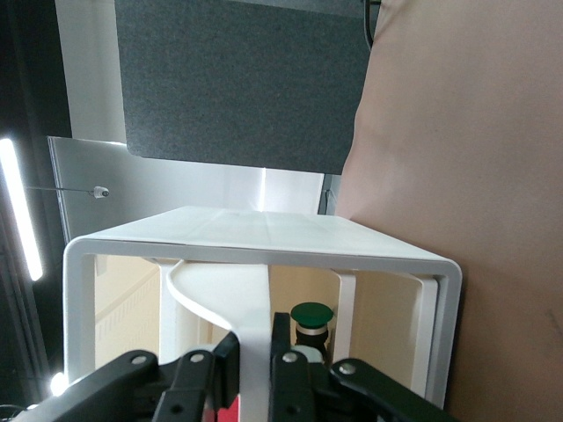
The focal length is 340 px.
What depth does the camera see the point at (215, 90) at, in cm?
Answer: 251.7 centimetres.
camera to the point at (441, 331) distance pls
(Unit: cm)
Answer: 26.2 centimetres.
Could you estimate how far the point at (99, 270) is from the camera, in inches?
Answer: 10.4 inches.
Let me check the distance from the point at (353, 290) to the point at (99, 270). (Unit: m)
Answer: 0.197 metres.
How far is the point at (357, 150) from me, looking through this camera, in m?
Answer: 0.595 metres.
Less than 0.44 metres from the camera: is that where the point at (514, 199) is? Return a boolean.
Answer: True
